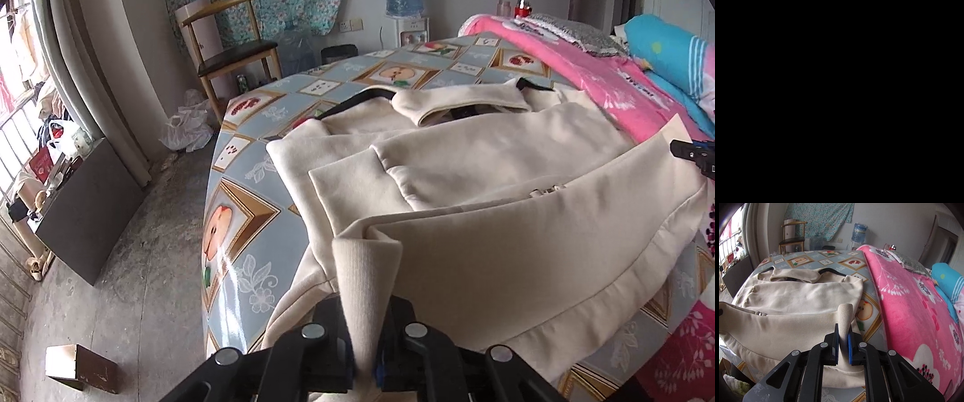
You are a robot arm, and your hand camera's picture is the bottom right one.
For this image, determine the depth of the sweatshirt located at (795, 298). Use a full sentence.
Measured from the camera, the sweatshirt located at (795, 298) is 24.5 centimeters away.
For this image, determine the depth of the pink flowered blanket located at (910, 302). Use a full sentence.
Measured from the camera, the pink flowered blanket located at (910, 302) is 28.9 centimeters away.
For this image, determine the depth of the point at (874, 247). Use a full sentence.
Measured from the camera, the point at (874, 247) is 65.6 centimeters away.
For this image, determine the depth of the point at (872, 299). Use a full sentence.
Measured from the camera, the point at (872, 299) is 28.4 centimeters away.
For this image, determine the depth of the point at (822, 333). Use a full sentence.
Measured from the camera, the point at (822, 333) is 16.6 centimeters away.
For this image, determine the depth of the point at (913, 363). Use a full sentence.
Measured from the camera, the point at (913, 363) is 15.0 centimeters away.
